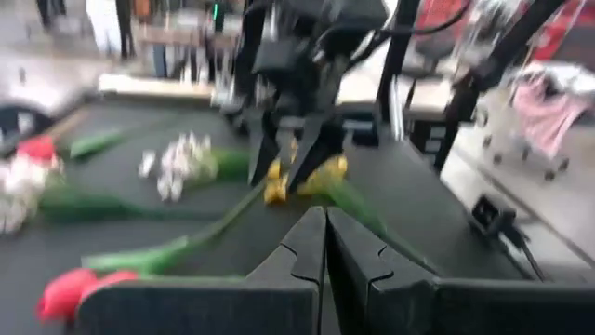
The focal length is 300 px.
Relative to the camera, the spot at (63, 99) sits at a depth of 2.88 m.
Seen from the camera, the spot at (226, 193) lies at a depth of 0.47 m.
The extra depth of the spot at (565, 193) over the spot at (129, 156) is 1.87 m.
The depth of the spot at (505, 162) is 2.76 m.
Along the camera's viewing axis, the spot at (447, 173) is 2.46 m out.
